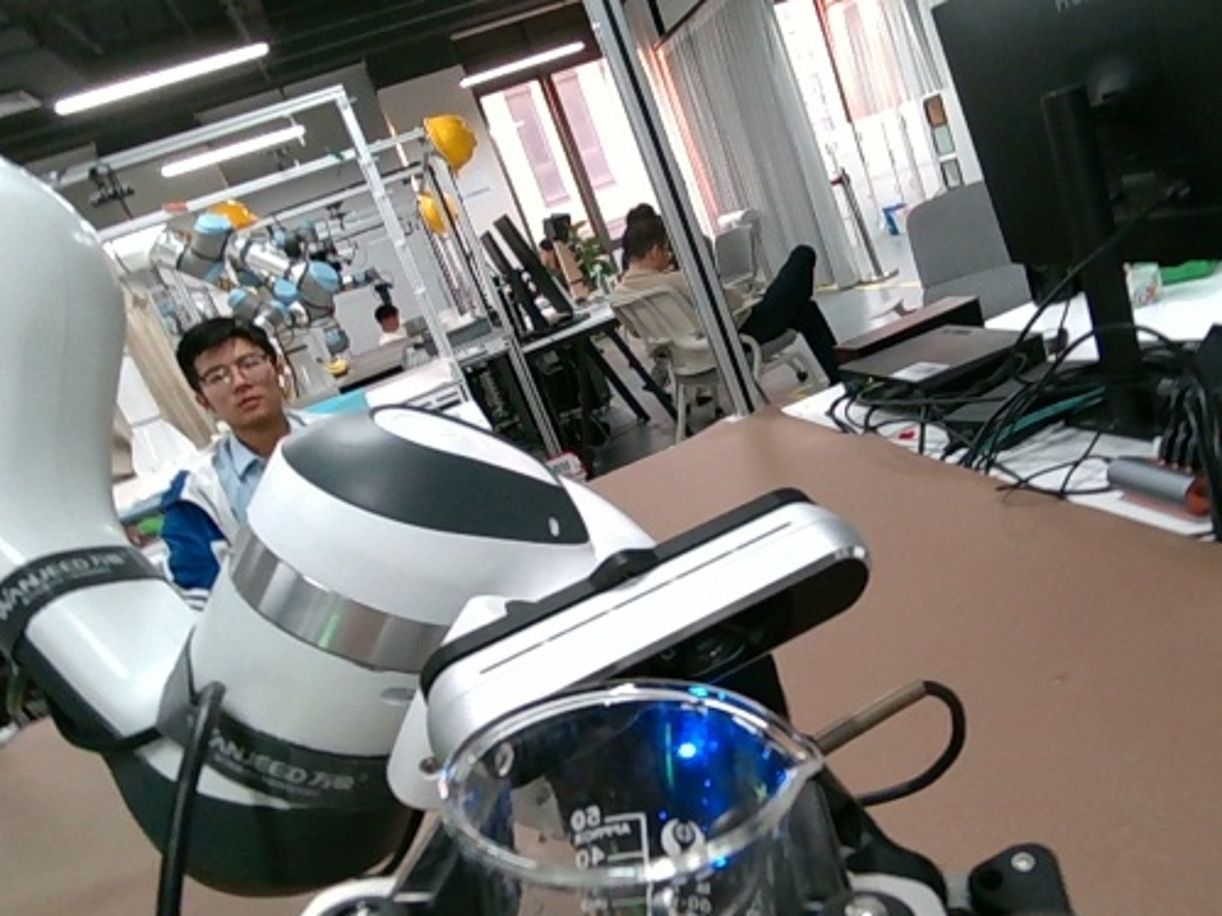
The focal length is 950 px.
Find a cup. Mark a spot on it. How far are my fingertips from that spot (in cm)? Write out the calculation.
Where the fingertips would meet: at (641, 824), depth ≈ 16.4 cm
Cup: at (618, 811), depth ≈ 15.9 cm
Ahead = object depth − fingertip depth = 15.9 − 16.4 = -0.5 cm
Right of the fingertips ≈ -0.4 cm
Down from the fingertips ≈ -0.4 cm
Total distance = √(ahead² + right² + down²) = √((-0.5)² + (-0.4)² + (-0.4)²) = 0.8 cm
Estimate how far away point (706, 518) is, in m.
1.087
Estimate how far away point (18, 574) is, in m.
0.335
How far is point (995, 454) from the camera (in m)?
0.968
